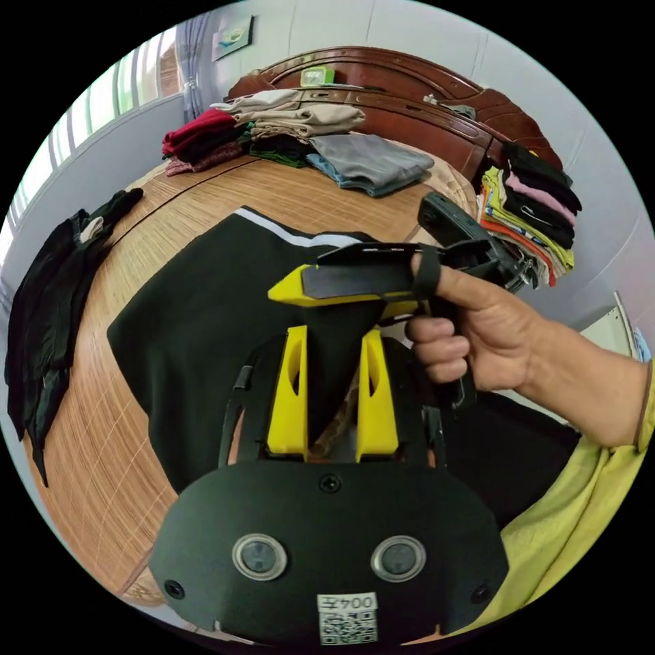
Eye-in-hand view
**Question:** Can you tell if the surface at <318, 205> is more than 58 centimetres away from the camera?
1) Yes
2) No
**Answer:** 2

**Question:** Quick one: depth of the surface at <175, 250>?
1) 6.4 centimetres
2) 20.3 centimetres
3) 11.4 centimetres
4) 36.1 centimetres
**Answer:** 4

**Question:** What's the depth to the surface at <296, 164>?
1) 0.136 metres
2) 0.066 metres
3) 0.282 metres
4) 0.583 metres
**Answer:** 4

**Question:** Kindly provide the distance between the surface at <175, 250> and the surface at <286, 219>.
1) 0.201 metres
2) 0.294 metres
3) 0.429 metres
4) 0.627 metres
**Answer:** 2

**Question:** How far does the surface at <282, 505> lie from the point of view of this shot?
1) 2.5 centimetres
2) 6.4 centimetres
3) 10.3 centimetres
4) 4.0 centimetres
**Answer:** 4

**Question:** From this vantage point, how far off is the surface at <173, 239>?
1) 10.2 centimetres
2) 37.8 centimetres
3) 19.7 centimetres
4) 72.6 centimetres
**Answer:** 2

